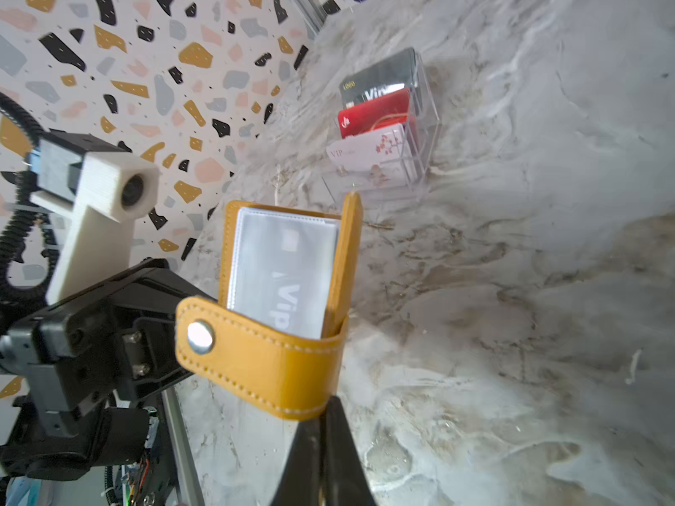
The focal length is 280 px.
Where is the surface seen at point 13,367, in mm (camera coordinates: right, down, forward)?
(-198, 66, 164)

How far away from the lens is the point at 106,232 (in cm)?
15.8

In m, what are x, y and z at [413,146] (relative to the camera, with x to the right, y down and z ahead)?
(0.069, -0.092, 0.264)

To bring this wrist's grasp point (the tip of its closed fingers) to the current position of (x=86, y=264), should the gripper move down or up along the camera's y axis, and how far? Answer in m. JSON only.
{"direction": "up", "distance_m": 0.043}

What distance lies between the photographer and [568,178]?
0.21 m

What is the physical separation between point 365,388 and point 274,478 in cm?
11.8

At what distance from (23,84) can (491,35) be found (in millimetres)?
674

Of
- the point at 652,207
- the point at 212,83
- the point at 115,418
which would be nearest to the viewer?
the point at 652,207

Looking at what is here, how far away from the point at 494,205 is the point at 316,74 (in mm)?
447

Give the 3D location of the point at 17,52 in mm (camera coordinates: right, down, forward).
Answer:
(-496, -291, 411)

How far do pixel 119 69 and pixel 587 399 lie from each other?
0.72 metres

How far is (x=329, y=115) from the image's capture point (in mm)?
444

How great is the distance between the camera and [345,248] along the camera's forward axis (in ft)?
0.28

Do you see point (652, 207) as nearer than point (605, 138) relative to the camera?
Yes

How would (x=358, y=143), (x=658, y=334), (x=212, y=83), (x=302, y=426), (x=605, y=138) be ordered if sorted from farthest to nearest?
(x=212, y=83), (x=358, y=143), (x=605, y=138), (x=658, y=334), (x=302, y=426)

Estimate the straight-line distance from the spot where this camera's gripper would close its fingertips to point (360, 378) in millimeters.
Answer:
153

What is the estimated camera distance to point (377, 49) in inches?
17.07

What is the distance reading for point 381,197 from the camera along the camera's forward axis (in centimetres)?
29.6

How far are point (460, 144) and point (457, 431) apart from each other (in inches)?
8.79

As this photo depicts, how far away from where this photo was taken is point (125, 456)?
0.35 m

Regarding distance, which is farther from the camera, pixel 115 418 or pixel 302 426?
pixel 115 418

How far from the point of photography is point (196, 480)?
31.2cm

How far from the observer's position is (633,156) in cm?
19.0

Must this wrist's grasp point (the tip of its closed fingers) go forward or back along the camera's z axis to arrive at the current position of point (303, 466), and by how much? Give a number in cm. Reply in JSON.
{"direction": "back", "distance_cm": 2.9}

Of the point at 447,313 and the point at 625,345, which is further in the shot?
the point at 447,313

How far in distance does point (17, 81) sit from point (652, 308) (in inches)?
30.47

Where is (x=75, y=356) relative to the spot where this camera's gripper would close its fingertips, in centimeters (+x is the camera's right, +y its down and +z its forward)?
(-12.3, -0.2, 3.9)
